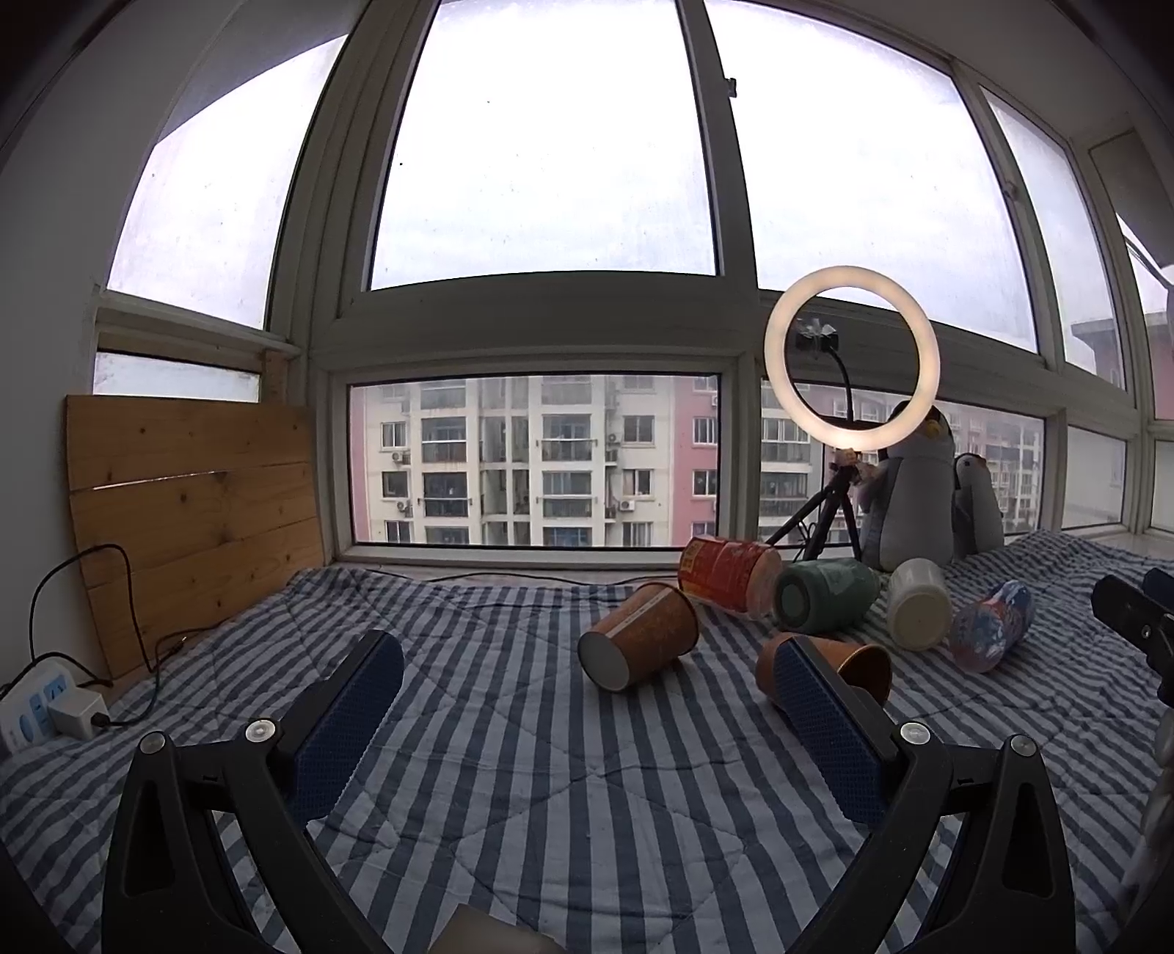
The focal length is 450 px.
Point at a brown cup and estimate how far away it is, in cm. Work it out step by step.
Pixel: (650, 627)
Opposite edges: (583, 669), (690, 603)
Size in the image = √((690 − 583)² + (669 − 603)²) = 126 px
True size ≈ 10.4 cm
Depth = focal length × true size / size in the image = 450 × 10.4 / 126 = 37.1 cm
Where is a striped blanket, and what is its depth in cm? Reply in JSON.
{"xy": [666, 816], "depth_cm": 19.6}
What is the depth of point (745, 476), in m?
0.682
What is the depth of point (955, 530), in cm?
61.2
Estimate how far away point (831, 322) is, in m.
0.604
